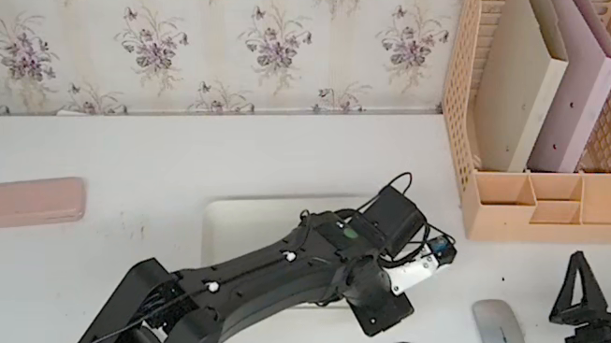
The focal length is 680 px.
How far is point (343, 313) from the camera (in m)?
0.973
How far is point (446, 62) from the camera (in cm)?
119.7
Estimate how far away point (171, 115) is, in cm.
126.2
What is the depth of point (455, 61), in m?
1.193
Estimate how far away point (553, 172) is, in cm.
104.5
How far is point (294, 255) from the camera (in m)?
0.627
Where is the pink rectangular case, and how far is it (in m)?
(63, 201), 1.090 m
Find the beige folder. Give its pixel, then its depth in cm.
(521, 57), 102.5 cm
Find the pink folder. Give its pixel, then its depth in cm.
(593, 62), 89.6 cm
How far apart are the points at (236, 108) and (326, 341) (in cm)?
49.4
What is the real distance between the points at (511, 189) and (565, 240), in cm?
12.0
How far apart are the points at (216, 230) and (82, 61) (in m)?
0.413
